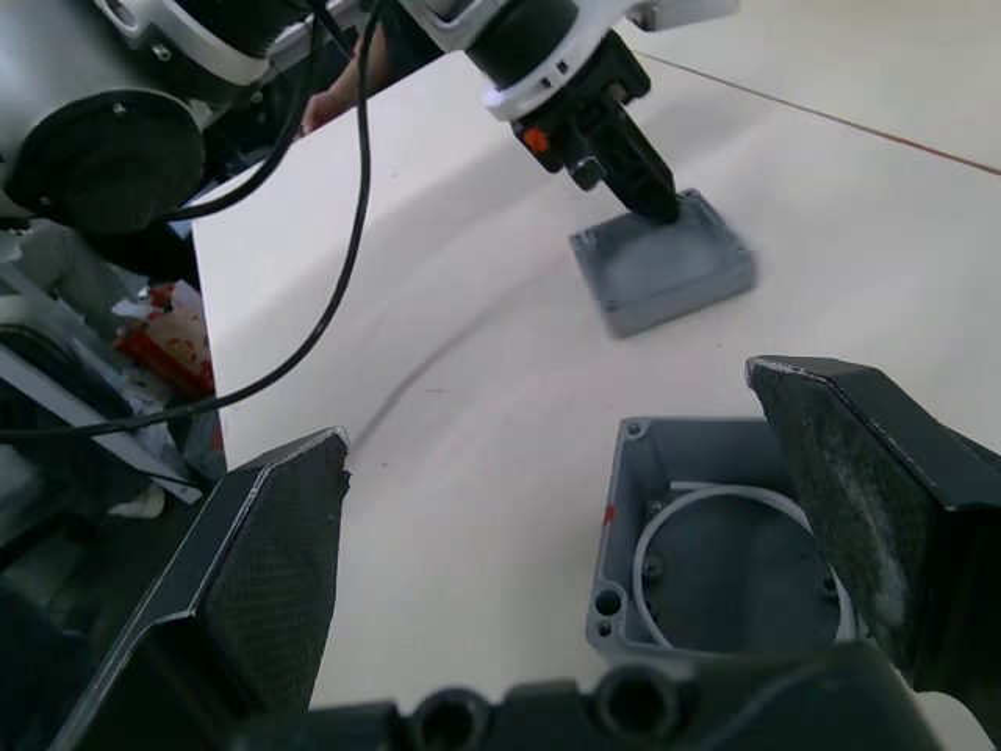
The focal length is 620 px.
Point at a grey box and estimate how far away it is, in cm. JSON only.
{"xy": [651, 274], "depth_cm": 29.4}
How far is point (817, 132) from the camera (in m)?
0.357
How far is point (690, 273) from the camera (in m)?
0.286
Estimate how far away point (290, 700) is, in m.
0.071
